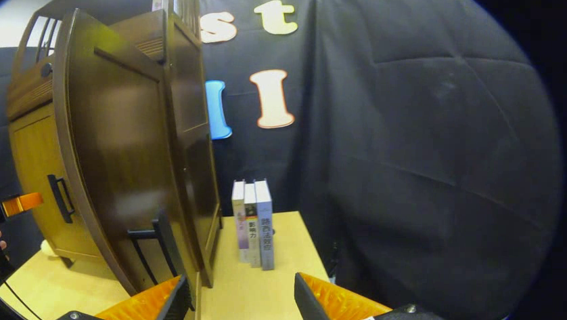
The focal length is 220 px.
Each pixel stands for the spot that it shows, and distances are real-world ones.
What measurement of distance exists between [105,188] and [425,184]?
2.200 feet

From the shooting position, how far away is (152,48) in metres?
0.297

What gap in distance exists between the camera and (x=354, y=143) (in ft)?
2.646

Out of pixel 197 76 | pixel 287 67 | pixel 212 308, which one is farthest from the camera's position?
pixel 287 67

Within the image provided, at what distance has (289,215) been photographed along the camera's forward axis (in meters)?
0.827

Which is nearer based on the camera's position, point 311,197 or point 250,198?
point 250,198

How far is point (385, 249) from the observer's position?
624mm

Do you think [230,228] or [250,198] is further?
[230,228]

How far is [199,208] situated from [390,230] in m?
0.596

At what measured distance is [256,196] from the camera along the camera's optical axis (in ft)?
1.597

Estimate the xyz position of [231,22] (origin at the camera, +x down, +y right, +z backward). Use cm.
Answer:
(-78.7, -20.9, -85.4)

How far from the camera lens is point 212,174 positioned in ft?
2.150

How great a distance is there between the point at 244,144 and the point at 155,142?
69.2cm

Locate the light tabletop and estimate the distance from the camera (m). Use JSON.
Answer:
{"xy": [252, 312], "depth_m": 0.369}

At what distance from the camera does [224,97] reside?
89.6 cm

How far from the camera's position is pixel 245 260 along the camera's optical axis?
1.755 feet

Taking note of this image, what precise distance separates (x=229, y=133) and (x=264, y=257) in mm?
620

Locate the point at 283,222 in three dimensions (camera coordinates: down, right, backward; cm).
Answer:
(26.0, 0.7, -76.8)
